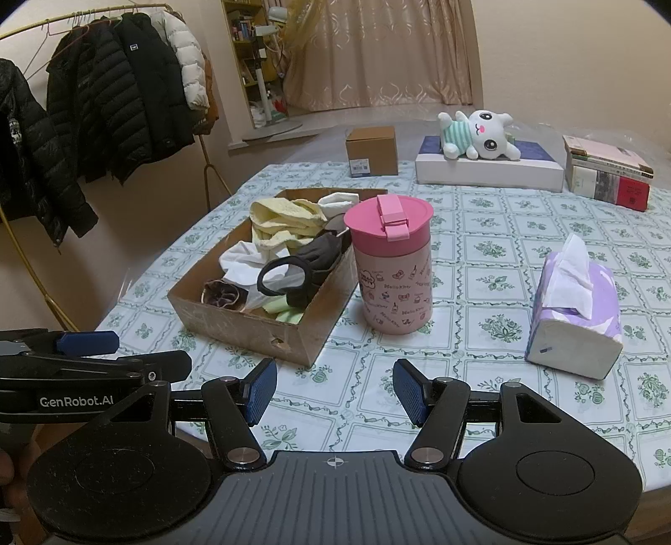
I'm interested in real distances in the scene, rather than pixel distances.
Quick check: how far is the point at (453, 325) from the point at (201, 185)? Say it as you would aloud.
One hundred seventy-nine centimetres.
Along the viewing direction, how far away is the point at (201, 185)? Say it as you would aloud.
One hundred seventy-one centimetres.
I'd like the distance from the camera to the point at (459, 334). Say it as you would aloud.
Thirty-four centimetres.
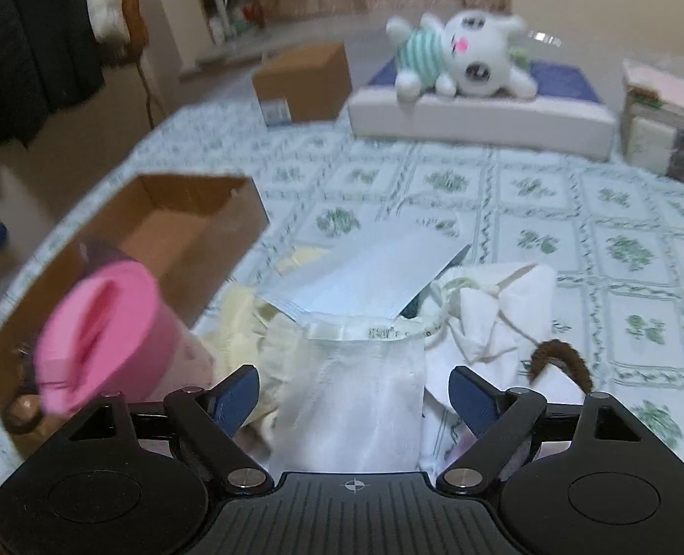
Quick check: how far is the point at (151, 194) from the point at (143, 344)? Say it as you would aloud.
Thirty-eight centimetres.
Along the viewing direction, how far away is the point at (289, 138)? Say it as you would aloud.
Fifty-five centimetres.
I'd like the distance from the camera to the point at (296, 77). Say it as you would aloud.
Fifty-two centimetres.
